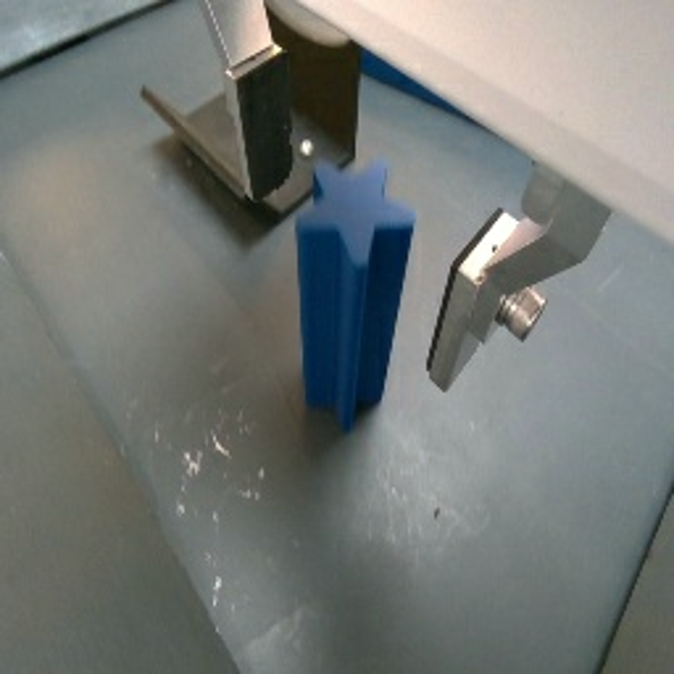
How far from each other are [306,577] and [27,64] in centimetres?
42.5

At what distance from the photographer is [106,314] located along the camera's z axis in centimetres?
25.2

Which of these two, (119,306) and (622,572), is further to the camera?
(119,306)

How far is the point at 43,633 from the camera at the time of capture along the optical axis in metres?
0.136

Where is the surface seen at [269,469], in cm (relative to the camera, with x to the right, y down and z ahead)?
(-3.1, 5.1, 21.1)

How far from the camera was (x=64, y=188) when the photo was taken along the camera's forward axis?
0.302 metres

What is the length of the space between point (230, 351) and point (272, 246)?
2.64 inches

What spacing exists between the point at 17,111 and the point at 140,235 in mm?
172

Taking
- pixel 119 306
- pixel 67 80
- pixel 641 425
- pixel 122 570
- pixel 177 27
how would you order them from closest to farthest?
pixel 122 570 < pixel 641 425 < pixel 119 306 < pixel 67 80 < pixel 177 27

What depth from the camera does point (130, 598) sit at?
158mm

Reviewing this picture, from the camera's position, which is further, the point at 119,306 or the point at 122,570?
the point at 119,306

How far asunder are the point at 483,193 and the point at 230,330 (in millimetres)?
200

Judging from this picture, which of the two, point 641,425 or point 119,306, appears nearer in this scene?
point 641,425

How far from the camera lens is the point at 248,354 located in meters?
0.241

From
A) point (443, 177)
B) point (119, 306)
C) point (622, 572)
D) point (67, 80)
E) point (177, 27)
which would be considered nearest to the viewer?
point (622, 572)

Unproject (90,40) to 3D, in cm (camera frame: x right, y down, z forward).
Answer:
(-23.2, -21.6, 39.6)

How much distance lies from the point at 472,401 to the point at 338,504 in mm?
87

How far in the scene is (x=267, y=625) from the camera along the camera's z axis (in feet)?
0.589

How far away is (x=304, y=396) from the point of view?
0.752ft

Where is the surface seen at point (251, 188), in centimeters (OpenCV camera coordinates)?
(-3.1, -4.5, 16.5)

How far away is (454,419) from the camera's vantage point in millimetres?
224

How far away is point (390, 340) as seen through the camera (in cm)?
19.3

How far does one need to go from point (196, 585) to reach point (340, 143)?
0.246 meters
